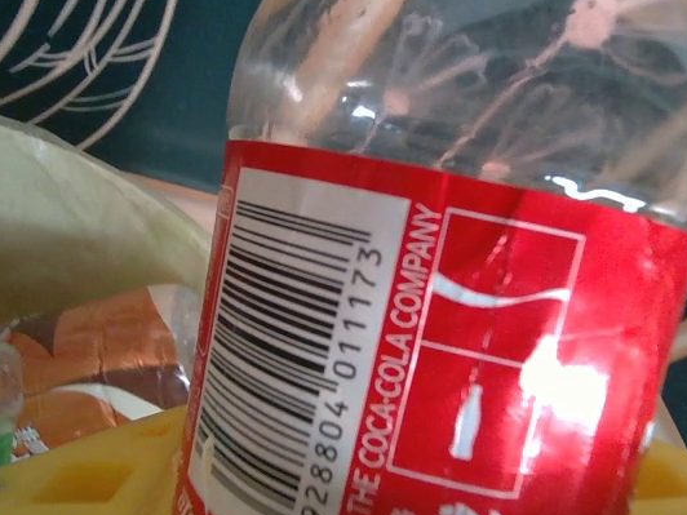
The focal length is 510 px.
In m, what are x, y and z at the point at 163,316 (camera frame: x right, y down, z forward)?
(-0.066, 0.022, 0.189)

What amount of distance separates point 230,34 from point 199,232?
196mm

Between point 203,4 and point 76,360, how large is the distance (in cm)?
24.9

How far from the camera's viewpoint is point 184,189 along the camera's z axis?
46.8 cm

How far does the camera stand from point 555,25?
6.1 centimetres

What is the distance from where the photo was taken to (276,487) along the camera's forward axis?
5.6 cm

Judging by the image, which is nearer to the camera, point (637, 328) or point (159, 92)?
point (637, 328)

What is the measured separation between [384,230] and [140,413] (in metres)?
0.158

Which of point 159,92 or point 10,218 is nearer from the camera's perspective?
point 10,218

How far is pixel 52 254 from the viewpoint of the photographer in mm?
240

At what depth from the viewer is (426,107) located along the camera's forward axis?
60 millimetres

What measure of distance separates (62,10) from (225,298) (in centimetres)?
34.3

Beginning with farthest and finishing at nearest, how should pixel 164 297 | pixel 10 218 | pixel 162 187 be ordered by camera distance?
pixel 162 187
pixel 10 218
pixel 164 297

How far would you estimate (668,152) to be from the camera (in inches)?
2.37

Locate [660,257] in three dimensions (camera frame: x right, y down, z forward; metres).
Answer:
(0.035, 0.000, 0.056)

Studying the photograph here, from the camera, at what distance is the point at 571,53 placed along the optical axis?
0.060m

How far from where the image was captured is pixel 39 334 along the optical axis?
18.5 cm

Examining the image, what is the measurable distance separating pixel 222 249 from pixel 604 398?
0.048 meters

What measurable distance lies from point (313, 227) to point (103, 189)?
0.182 m

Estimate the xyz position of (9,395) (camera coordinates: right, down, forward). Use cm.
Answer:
(-9.5, 3.9, 14.6)

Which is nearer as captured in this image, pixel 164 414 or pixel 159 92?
pixel 164 414

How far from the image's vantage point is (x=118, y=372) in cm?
17.8

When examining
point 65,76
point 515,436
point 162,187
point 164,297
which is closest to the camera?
point 515,436
